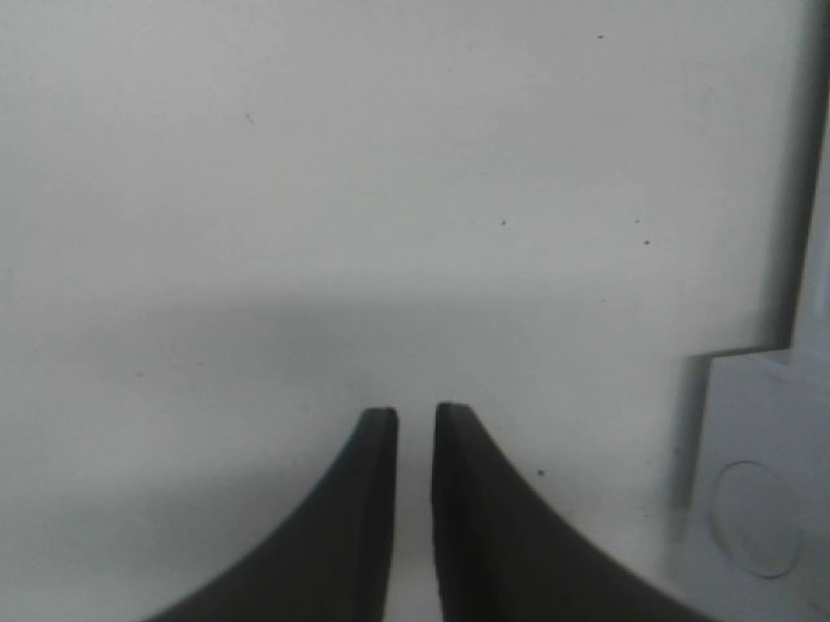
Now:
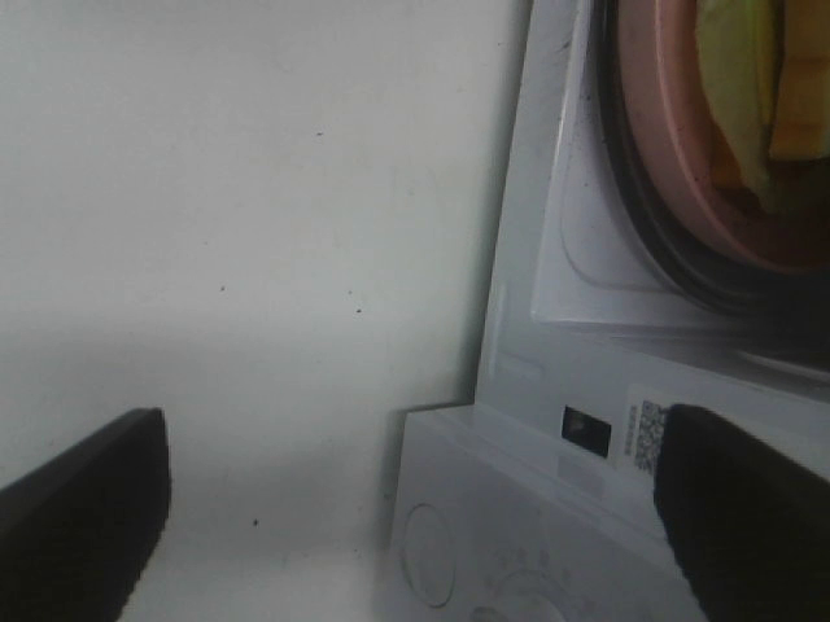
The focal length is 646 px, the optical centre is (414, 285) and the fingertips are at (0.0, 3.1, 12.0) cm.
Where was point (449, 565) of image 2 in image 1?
[790, 533]
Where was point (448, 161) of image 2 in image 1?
[749, 55]
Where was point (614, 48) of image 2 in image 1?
out of view
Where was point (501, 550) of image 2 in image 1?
out of view
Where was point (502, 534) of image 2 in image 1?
out of view
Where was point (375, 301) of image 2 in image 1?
[665, 230]
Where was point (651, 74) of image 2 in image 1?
out of view
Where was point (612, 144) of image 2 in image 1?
out of view
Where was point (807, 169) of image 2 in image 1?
out of view
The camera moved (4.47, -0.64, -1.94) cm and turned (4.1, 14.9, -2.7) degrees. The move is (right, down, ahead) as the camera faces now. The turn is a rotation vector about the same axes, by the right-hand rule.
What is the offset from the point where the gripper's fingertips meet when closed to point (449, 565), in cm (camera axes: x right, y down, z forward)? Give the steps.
Match in image 1: (790, 533)
Lens distortion: small
Corrected for the turn = (790, 533) rotated by (-4.1, -14.9, 2.7) degrees = (586, 571)
Disparity in x = 586 - 449 = 137 px
Pixels from centre = 586 - 414 = 172 px
Depth = (focal length * move right - pixels from centre * move ahead) / disparity = (646 * 4.47 - 172 * (-1.94)) / 137 = (2887.62 - (-333.68)) / 137 = 3221.3 / 137 = 23.5 cm
Right of the camera = (x - centre x) * depth / focal length = (449 - 414) * 23.5 / 646 = 1.3 cm
Down from the camera = (y - centre y) * depth / focal length = (565 - 285) * 23.5 / 646 = 10.2 cm
Offset = (right, down, depth) - fingertips = (1.3, 10.2, 23.5) - (0.0, 3.1, 12.0) = (1.3, 7.1, 11.5) cm
Between the fingers? no
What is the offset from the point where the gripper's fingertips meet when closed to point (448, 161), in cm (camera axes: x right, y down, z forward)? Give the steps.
Match in image 1: (749, 55)
Lens distortion: small
Corrected for the turn = (749, 55) rotated by (-4.1, -14.9, 2.7) degrees = (561, 135)
Disparity in x = 561 - 448 = 113 px
Pixels from centre = 561 - 414 = 147 px
Depth = (focal length * move right - pixels from centre * move ahead) / disparity = (646 * 4.47 - 147 * (-1.94)) / 113 = (2887.62 - (-285.18)) / 113 = 3172.8 / 113 = 28.1 cm
Right of the camera = (x - centre x) * depth / focal length = (448 - 414) * 28.1 / 646 = 1.5 cm
Down from the camera = (y - centre y) * depth / focal length = (161 - 285) * 28.1 / 646 = -5.4 cm
Offset = (right, down, depth) - fingertips = (1.5, -5.4, 28.1) - (0.0, 3.1, 12.0) = (1.5, -8.5, 16.1) cm
Between the fingers? no
